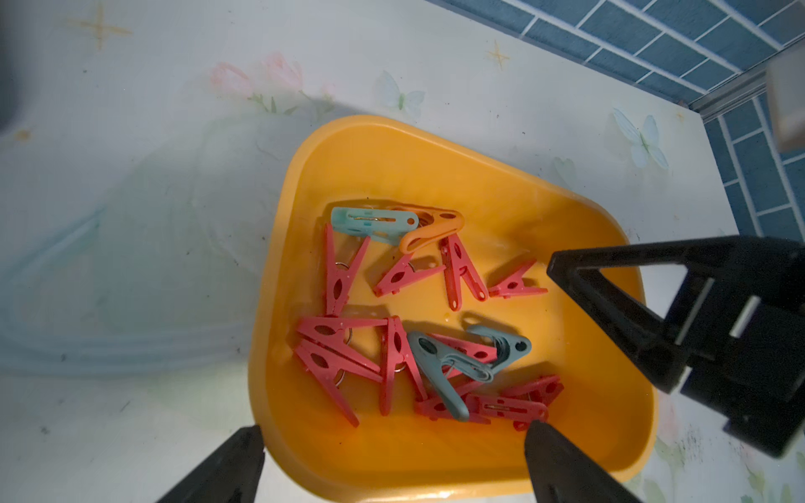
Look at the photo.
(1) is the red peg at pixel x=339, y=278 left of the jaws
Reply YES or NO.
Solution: YES
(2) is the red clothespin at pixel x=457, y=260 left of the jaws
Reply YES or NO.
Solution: NO
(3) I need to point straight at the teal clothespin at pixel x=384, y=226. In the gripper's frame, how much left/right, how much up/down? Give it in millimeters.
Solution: 6 millimeters left, 26 millimeters up
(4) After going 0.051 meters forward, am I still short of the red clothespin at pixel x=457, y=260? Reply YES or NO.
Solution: YES
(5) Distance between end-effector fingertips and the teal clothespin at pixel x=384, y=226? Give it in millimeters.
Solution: approx. 122 millimeters
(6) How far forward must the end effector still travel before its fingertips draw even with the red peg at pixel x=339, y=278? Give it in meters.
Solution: approx. 0.093 meters
